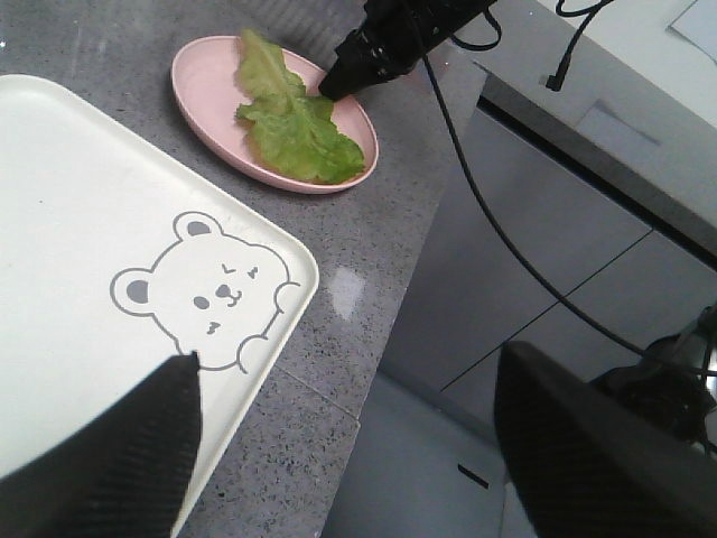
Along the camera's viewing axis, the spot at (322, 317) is 39.9 cm out.
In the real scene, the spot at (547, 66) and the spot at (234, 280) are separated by 81.2 cm, point to point.
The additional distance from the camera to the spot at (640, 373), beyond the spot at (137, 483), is 37.9 cm.
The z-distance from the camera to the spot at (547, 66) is 97.8 cm.
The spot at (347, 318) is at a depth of 41.0 cm.
